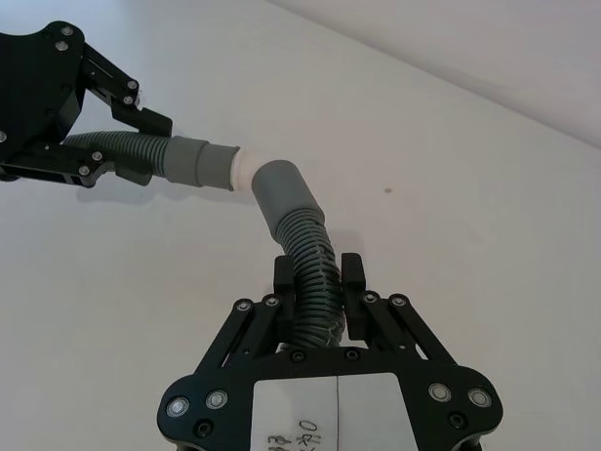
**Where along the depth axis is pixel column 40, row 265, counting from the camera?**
25.5 cm

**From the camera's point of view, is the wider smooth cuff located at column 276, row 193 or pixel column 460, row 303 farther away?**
pixel column 460, row 303

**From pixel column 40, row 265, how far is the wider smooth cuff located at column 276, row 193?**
18.2 cm

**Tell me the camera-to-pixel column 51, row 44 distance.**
19.1 cm

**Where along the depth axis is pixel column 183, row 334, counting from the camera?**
22.3 cm

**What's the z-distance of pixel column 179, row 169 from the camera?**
19.8 cm

